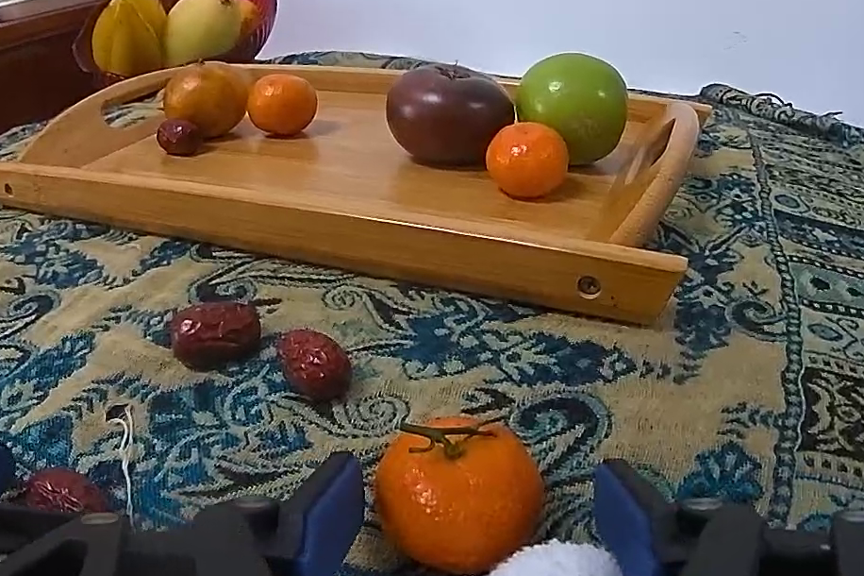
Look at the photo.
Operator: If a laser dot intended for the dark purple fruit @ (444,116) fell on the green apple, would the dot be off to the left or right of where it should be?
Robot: right
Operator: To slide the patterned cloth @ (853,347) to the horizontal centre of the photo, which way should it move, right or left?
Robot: left
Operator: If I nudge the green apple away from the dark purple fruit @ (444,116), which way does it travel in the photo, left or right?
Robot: right
